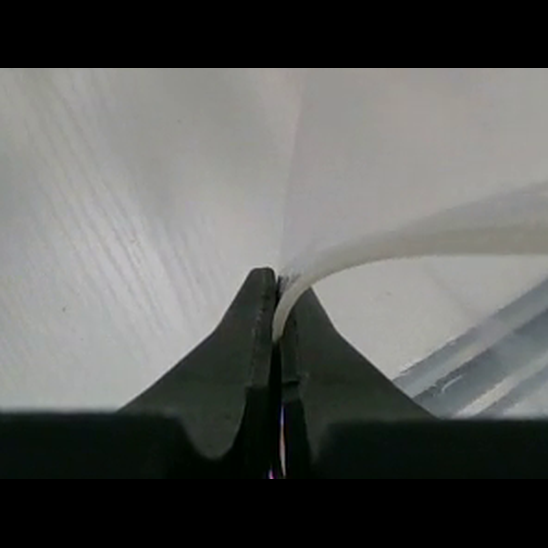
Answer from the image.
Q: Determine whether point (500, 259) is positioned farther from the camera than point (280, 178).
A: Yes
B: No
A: A: Yes
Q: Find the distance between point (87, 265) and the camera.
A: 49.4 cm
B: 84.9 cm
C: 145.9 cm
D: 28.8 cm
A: D: 28.8 cm
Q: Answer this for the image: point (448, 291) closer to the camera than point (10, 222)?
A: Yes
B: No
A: B: No
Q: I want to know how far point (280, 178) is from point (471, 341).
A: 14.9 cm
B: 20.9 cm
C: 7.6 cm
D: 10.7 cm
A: A: 14.9 cm
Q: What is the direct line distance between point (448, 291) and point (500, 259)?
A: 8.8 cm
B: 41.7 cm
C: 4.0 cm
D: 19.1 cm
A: C: 4.0 cm
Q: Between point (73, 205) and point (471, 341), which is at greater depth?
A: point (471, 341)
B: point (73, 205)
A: A: point (471, 341)
